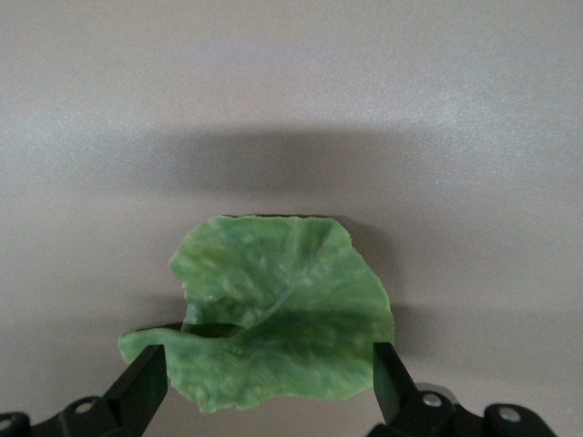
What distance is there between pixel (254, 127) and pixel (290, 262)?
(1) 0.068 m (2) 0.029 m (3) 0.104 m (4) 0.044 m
1
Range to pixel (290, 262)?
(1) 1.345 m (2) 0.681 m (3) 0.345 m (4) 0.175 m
4
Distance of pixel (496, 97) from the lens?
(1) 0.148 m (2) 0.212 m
1
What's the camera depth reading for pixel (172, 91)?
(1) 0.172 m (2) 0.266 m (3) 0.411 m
1
